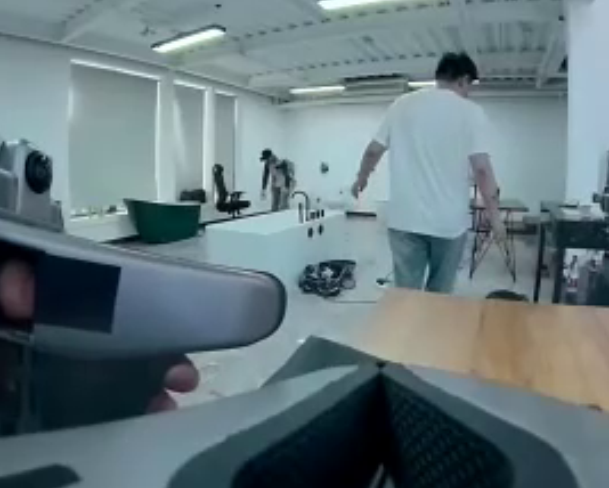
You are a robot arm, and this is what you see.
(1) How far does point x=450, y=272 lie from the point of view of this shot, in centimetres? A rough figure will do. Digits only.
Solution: 167
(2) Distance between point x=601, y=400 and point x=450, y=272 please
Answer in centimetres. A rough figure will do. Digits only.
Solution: 130
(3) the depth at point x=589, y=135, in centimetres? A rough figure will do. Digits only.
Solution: 229
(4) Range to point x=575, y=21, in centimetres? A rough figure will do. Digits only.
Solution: 210
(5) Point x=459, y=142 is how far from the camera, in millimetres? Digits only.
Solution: 1418
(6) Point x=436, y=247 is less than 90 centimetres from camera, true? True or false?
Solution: False.
